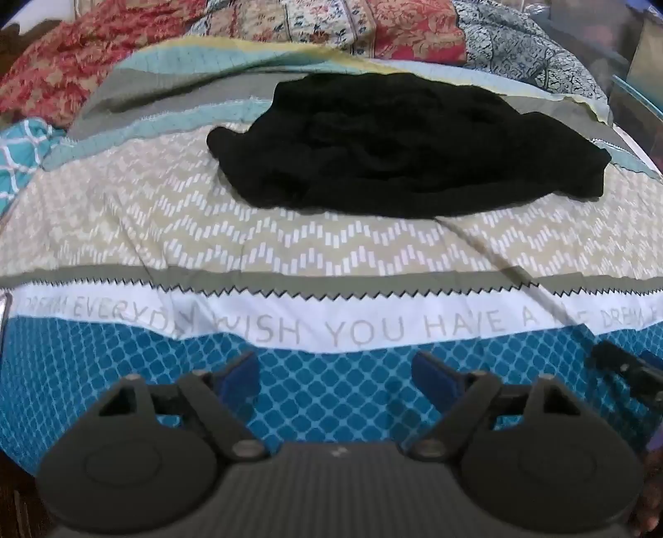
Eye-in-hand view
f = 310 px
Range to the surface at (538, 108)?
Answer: 445 millimetres
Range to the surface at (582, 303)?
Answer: 198 millimetres
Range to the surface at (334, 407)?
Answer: 163 millimetres
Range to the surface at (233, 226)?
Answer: 240 millimetres
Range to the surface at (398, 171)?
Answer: 254 millimetres
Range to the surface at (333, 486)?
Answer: 48 millimetres
